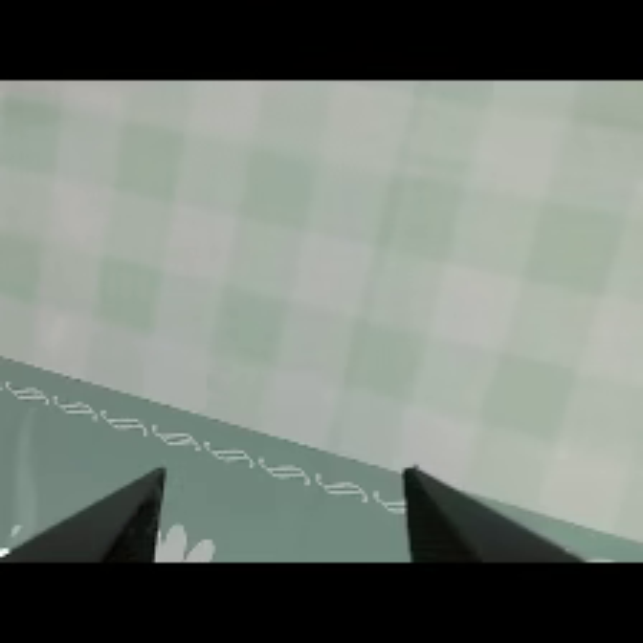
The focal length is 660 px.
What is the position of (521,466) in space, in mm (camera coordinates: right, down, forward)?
(132, 60, 359)

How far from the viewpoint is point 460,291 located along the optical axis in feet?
1.161

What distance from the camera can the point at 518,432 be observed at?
35.7 cm

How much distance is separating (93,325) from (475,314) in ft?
0.750

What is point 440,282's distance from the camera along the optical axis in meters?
0.356

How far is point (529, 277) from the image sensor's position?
34.5cm

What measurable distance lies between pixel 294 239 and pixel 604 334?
6.78 inches

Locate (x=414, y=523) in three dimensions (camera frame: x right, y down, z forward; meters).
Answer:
(0.038, 0.047, 0.185)

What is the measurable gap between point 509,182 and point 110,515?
0.277 m

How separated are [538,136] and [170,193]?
0.669 feet

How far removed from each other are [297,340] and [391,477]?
0.314 ft

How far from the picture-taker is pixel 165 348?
399mm

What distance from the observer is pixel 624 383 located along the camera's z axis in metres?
0.343

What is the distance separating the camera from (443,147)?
1.145ft

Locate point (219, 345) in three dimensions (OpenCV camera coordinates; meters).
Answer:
(-0.035, -0.007, 0.390)

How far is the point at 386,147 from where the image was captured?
35.5 cm

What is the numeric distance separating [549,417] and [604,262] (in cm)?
8.5

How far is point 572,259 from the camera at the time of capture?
13.37 inches
